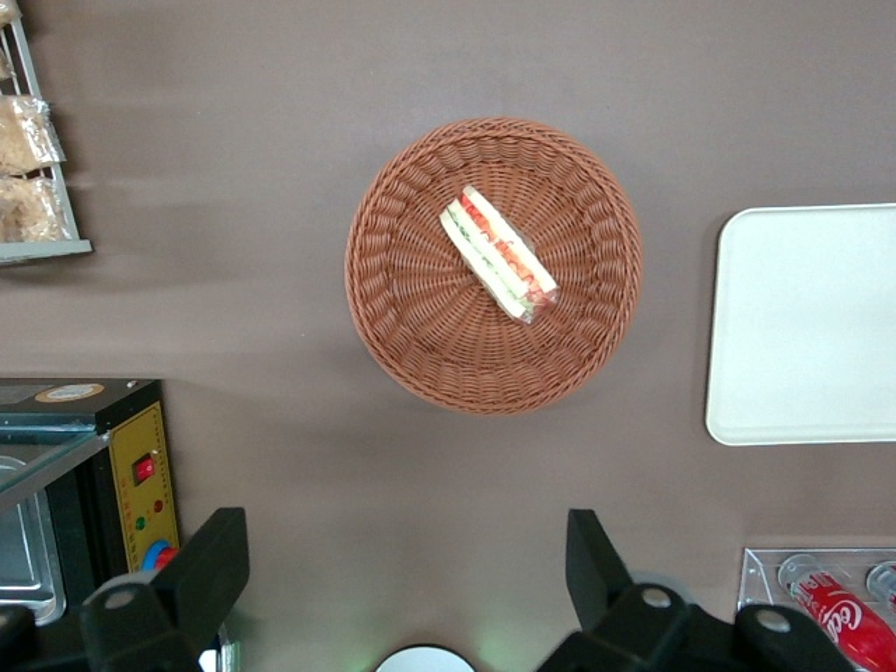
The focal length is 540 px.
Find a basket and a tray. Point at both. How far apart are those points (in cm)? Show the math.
Basket: pixel (427, 321), depth ~ 59.3 cm
Tray: pixel (804, 325), depth ~ 59.6 cm
Difference across the image ~ 41.6 cm
Depth difference = 59.6 - 59.3 = 0.3 cm
Straight-line distance = sqrt(difference across the image**2 + depth difference**2) = sqrt(41.6**2 + 0.3**2) = 41.6 cm
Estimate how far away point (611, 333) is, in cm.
54.9
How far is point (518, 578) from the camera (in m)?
0.68
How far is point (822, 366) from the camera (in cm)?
60.7
